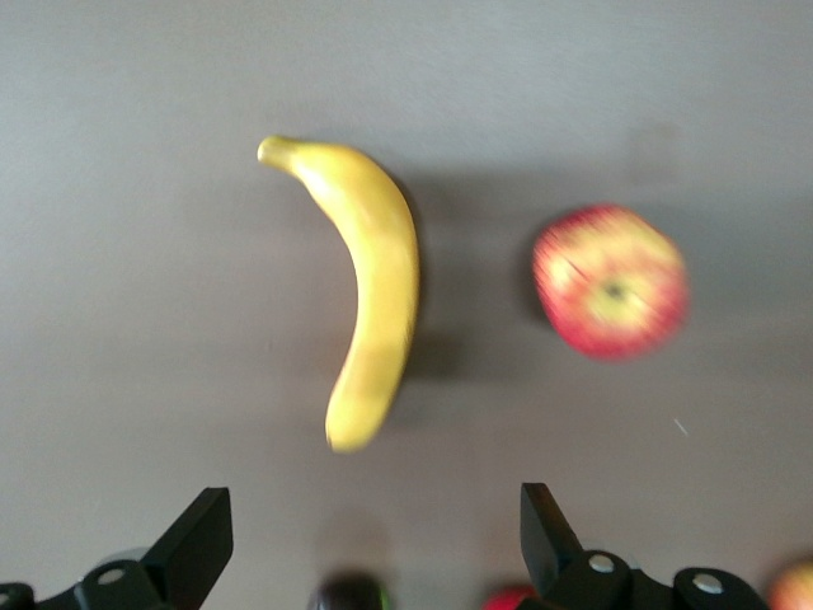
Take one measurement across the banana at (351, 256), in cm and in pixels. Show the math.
Actual span ~ 15.4 cm
Edge pixels: (324, 143), (389, 408)
Span in the image = sqrt((389 - 324)**2 + (408 - 143)**2) = 273 px
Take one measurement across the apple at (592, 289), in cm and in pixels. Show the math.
Actual span ~ 6.5 cm
Edge pixels: (546, 313), (678, 247)
Span in the image = sqrt((678 - 546)**2 + (313 - 247)**2) = 148 px
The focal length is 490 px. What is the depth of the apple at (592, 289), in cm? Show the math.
Depth = focal length * actual span / span in the image = 490 * 6.5 / 148 = 21.5 cm
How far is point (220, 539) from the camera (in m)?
0.142
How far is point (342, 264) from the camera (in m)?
0.295
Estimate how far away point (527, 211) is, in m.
0.272
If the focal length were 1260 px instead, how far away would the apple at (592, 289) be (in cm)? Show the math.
Depth = focal length * actual span / span in the image = 1260 * 6.5 / 148 = 55.3 cm
